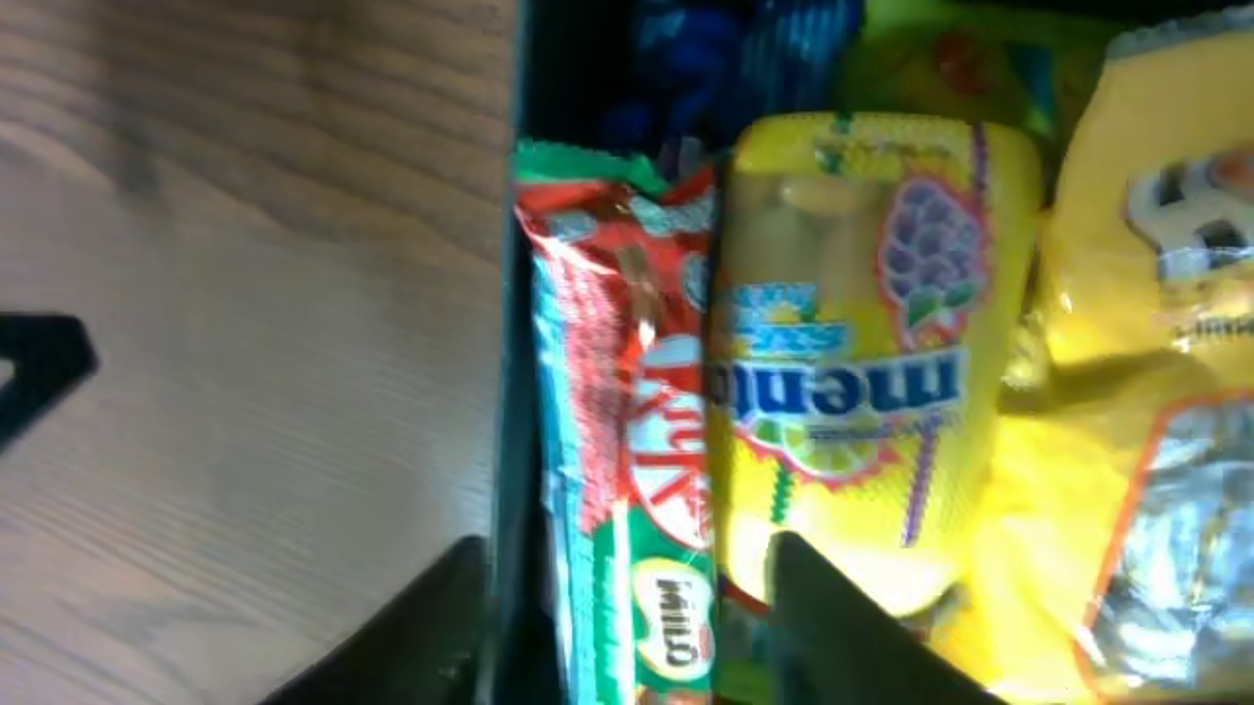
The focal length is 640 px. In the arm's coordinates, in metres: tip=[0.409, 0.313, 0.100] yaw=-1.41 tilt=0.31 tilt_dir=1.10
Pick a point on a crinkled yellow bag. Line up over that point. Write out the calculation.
Crinkled yellow bag: pixel (1157, 294)
Where the gripper would land: (648, 520)
Offset right in the picture ≈ 0.084 m
Offset up in the picture ≈ 0.040 m
Picture right, in the arm's axes = (cos(yaw), sin(yaw)) = (cos(-1.41), sin(-1.41)) = (0.160, -0.987)
Picture up, in the arm's axes = (-sin(yaw), cos(yaw)) = (0.987, 0.160)
Move = offset right × picture right + offset up × picture up = 0.084 × (0.160, -0.987) + 0.040 × (0.987, 0.160) = (0.053, -0.077) m
New position = tip + move = (0.409, 0.313) + (0.053, -0.077) = (0.462, 0.236) m
Length of the move = √(0.053² + (-0.077)²) = 0.093 m
Lined up before moving (within 0.02 m)? 0.093 ≥ 0.02, so no
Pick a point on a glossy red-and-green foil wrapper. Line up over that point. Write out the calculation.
Glossy red-and-green foil wrapper: pixel (610, 451)
Where the gripper would land: (648, 520)
Offset right in the picture ≈ -0.006 m
Offset up in the picture ≈ 0.013 m
Picture right, in the arm's axes = (cos(yaw), sin(yaw)) = (cos(-1.41), sin(-1.41)) = (0.160, -0.987)
Picture up, in the arm's axes = (-sin(yaw), cos(yaw)) = (0.987, 0.160)
Move = offset right × picture right + offset up × picture up = -0.006 × (0.160, -0.987) + 0.013 × (0.987, 0.160) = (0.012, 0.008) m
New position = tip + move = (0.409, 0.313) + (0.012, 0.008) = (0.421, 0.321) m
Length of the move = √(0.012² + 0.008²) = 0.014 m
Lined up before moving (within 0.02 m)? 0.014 < 0.02, so yes
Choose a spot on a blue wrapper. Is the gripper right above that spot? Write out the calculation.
Blue wrapper: pixel (745, 40)
Where the gripper would land: (648, 520)
Offset right in the picture ≈ 0.009 m
Offset up in the picture ≈ 0.090 m
Picture right, in the arm's axes = (cos(yaw), sin(yaw)) = (cos(-1.41), sin(-1.41)) = (0.160, -0.987)
Picture up, in the arm's axes = (-sin(yaw), cos(yaw)) = (0.987, 0.160)
Move = offset right × picture right + offset up × picture up = 0.009 × (0.160, -0.987) + 0.090 × (0.987, 0.160) = (0.090, 0.006) m
New position = tip + move = (0.409, 0.313) + (0.090, 0.006) = (0.499, 0.319) m
Length of the move = √(0.090² + 0.006²) = 0.090 m
Lined up (within 0.02 m)? 0.090 ≥ 0.02, so no
